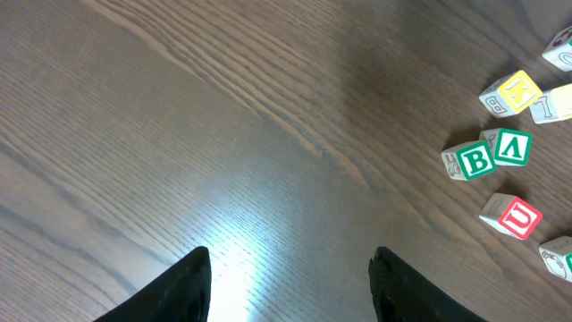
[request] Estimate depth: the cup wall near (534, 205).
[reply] no cup wall visible
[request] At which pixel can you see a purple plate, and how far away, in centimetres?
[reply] not in frame
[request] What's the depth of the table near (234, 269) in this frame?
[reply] 31.1 cm
